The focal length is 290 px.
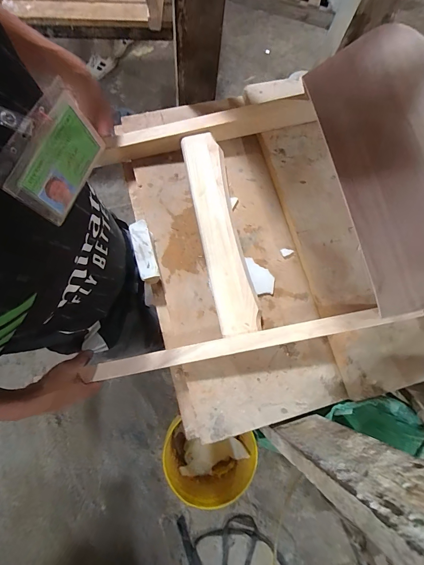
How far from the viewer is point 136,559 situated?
48.56 inches

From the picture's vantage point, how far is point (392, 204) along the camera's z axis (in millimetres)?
408

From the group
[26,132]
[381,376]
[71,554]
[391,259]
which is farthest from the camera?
[71,554]

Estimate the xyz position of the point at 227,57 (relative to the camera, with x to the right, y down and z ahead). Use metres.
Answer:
(0.094, -1.384, 1.798)

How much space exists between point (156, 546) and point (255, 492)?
47.0 centimetres

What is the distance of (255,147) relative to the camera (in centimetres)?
70.0

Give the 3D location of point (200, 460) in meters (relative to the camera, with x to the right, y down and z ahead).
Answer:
(-0.049, 0.745, 1.220)

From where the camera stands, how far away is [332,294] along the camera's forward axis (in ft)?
2.032

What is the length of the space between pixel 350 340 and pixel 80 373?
20.56 inches

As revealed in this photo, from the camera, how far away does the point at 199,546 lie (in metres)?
1.246

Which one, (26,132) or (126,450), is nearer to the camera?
(26,132)

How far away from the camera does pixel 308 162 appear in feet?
2.259

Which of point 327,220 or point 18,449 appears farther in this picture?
point 18,449

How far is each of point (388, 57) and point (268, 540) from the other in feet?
5.443

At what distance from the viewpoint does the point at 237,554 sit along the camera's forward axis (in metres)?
1.243

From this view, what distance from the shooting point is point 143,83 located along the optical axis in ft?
5.781

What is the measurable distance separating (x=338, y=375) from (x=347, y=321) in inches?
5.34

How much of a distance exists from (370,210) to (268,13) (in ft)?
7.619

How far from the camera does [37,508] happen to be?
1.227 metres

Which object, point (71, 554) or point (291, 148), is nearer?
point (291, 148)

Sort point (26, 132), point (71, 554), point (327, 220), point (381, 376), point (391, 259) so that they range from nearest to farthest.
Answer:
point (26, 132) < point (391, 259) < point (381, 376) < point (327, 220) < point (71, 554)

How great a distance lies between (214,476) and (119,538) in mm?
525

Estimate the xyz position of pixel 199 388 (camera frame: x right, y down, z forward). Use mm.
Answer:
(-24, 211, 583)
